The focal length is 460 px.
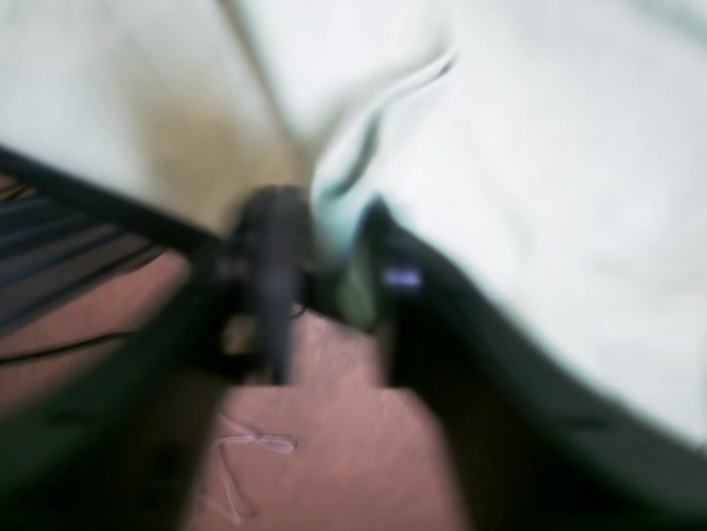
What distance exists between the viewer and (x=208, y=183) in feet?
0.50

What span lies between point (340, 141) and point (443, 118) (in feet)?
0.10

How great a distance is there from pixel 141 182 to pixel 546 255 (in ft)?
0.46

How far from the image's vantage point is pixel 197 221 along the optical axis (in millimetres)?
157

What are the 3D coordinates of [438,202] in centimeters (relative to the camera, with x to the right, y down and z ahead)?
(2.6, -2.0, 14.3)

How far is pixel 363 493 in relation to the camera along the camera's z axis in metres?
1.11

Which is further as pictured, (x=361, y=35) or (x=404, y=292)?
(x=361, y=35)

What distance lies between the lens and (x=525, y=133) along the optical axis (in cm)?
14.0

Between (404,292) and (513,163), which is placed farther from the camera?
(513,163)

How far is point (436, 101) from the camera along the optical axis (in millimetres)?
135

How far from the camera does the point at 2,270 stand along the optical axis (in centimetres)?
25.0

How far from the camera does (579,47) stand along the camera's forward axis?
132mm

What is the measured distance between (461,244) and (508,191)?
0.85 inches

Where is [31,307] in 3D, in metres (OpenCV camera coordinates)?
(-0.203, 0.027, 0.276)

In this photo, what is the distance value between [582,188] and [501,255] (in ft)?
0.10

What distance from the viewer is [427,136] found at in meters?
0.14

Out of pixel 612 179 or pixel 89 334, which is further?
pixel 89 334

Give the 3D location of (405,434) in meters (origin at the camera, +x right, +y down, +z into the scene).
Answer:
(0.113, 0.376, 1.040)

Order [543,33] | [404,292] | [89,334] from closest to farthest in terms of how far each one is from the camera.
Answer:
[404,292]
[543,33]
[89,334]

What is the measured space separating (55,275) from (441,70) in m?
0.27

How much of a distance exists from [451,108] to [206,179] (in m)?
0.08

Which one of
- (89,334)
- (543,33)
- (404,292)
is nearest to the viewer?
(404,292)

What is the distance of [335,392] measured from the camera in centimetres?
102.4
